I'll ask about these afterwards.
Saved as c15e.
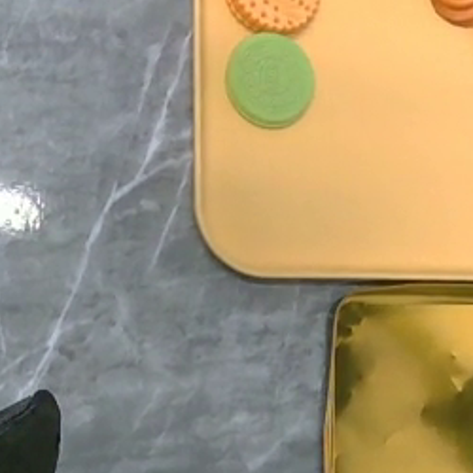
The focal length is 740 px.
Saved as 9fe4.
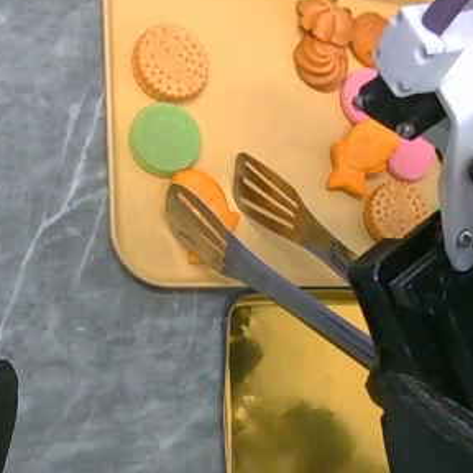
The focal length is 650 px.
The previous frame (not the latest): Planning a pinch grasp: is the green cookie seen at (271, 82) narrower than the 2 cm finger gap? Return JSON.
{"estimate": false}
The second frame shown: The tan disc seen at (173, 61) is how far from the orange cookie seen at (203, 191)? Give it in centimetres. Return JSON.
{"estimate_cm": 8.4}
